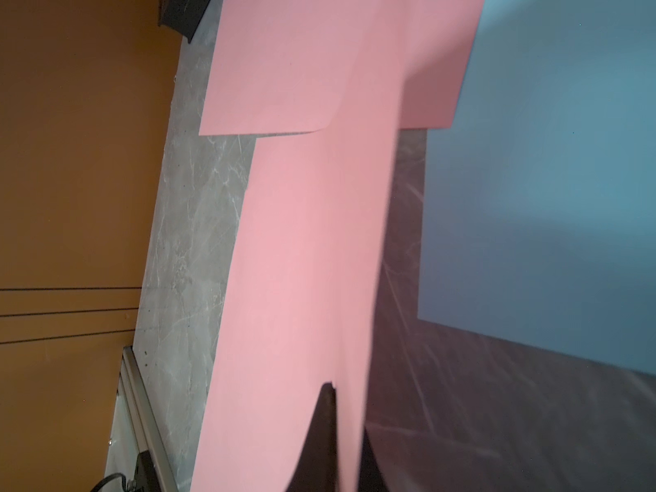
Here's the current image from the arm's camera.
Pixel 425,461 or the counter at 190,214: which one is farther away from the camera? counter at 190,214
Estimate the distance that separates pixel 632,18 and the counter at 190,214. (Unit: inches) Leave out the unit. 13.5
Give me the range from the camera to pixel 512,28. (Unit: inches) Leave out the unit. 3.6
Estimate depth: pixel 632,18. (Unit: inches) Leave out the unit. 2.7
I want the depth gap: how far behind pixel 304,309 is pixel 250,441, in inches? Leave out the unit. 1.1
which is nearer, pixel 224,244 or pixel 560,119 pixel 560,119
